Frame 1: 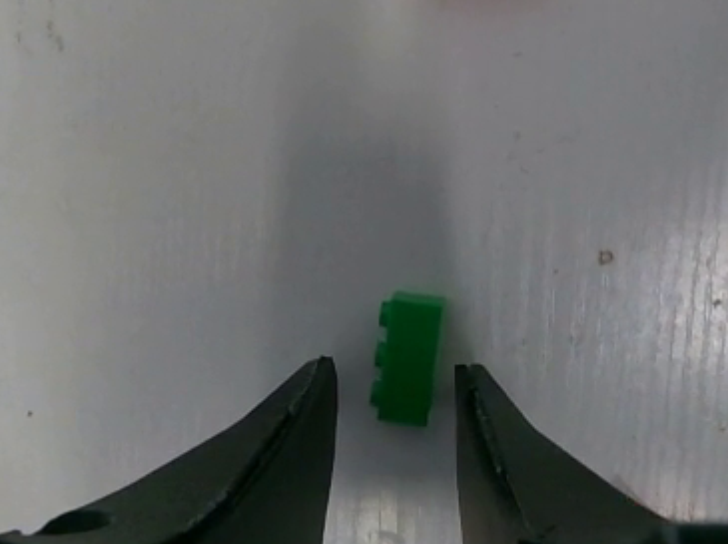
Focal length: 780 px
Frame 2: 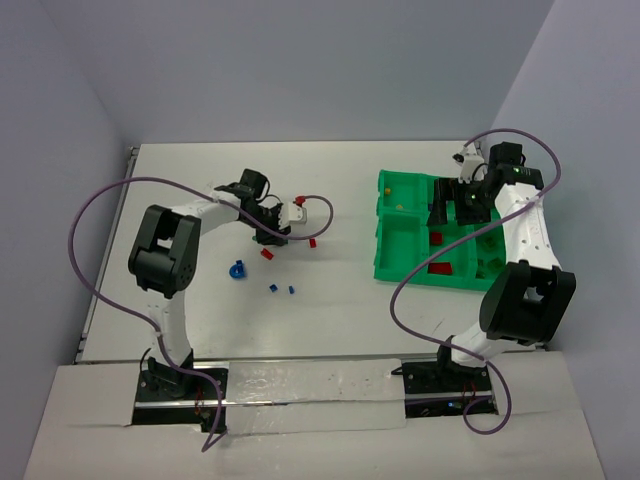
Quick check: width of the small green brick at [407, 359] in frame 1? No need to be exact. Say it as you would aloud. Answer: One centimetre.
